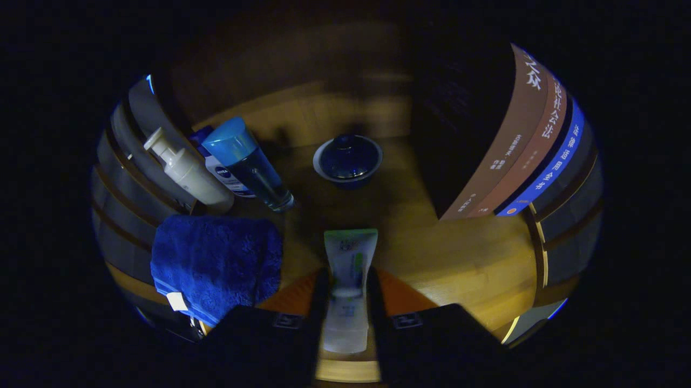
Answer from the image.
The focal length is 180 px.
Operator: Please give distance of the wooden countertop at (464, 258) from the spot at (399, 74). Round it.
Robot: 11 inches
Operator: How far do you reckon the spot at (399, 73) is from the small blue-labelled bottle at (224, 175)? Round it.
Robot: 11 inches
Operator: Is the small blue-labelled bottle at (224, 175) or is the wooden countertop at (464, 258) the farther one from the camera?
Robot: the small blue-labelled bottle
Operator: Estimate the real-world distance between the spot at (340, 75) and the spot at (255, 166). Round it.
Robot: 7 inches
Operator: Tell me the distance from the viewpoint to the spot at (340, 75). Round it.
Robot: 7 inches
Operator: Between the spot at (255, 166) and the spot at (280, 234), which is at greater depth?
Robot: the spot at (280, 234)
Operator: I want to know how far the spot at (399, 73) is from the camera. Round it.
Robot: 6 inches
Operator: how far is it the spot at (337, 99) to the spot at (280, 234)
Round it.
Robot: 9 inches
